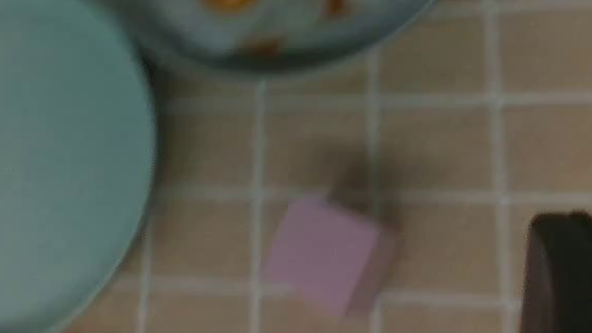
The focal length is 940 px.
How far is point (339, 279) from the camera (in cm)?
33.1
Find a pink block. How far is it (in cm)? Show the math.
Pixel: (334, 250)
Edges: (276, 232), (381, 281)
Size in pixels = sqrt((381 - 276)^2 + (281 - 232)^2) = 116 px
Physical size ≈ 4.2 cm
Depth = focal length * physical size / size in pixels = 940 * 4.2 / 116 = 34.0 cm
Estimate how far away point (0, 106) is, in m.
0.440
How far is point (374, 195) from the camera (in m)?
0.370
